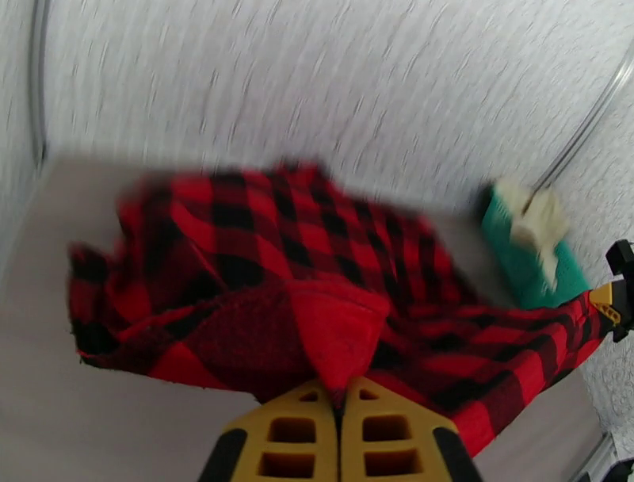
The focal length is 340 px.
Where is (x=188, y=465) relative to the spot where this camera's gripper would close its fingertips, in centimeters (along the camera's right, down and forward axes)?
(-14.1, 17.9, 15.1)

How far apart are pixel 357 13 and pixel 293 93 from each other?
0.536 feet

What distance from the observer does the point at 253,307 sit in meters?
0.091

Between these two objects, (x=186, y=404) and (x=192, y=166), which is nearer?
(x=186, y=404)

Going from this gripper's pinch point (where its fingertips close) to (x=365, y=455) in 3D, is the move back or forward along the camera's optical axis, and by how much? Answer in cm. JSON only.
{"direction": "back", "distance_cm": 3.7}

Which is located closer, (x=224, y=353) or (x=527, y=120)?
(x=224, y=353)

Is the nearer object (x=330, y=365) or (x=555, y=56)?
(x=330, y=365)

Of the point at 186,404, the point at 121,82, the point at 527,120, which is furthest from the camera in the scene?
the point at 527,120

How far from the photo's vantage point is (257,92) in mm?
468

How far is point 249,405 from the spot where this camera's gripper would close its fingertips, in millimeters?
281

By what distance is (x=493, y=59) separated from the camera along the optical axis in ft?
1.617

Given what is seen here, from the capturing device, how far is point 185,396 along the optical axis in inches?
11.55

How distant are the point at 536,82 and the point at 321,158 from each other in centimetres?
49.6

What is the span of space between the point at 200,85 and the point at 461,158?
1.776ft

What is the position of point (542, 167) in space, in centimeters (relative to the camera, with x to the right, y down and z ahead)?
(59.0, -18.5, 75.8)

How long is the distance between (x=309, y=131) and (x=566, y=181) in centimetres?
73.6

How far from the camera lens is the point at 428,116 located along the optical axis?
1.878ft

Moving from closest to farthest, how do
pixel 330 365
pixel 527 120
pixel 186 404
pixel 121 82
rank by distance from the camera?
pixel 330 365, pixel 186 404, pixel 121 82, pixel 527 120

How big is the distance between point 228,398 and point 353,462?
31.6 cm

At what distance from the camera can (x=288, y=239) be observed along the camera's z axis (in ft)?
1.538

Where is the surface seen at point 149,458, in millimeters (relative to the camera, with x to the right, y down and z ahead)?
(-175, 219, 226)

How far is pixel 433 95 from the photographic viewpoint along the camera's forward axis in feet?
1.765

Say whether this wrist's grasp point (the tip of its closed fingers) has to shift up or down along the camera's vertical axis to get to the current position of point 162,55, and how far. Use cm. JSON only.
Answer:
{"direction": "up", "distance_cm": 30.5}

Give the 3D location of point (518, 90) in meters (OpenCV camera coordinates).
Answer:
(0.396, -0.299, 0.555)

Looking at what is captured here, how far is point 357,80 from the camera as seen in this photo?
1.611 ft

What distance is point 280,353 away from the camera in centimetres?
8.9

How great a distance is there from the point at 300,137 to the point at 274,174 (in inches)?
3.08
